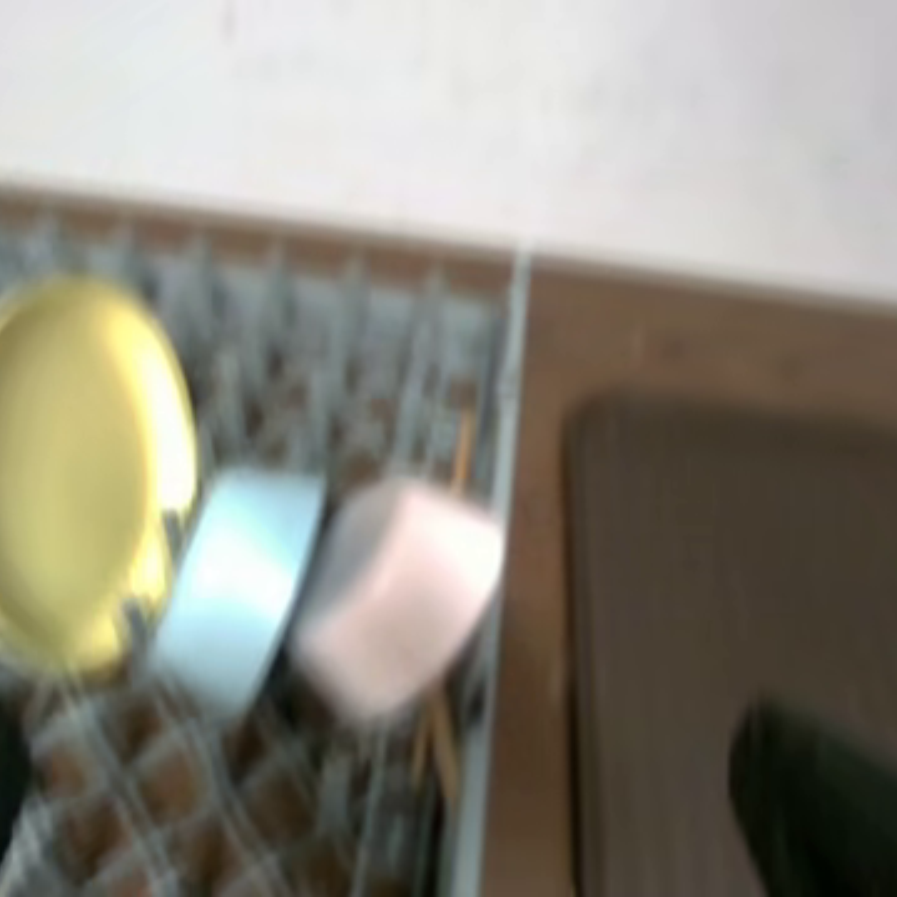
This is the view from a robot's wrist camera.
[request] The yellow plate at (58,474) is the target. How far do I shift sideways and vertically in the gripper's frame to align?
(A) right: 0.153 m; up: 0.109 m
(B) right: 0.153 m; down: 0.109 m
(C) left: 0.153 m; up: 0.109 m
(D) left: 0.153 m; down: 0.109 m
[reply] D
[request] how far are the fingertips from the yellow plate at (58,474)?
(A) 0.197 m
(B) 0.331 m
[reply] B
